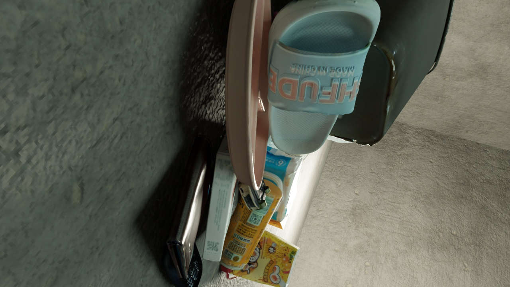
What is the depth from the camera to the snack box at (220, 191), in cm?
48.2
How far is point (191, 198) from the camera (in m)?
0.37
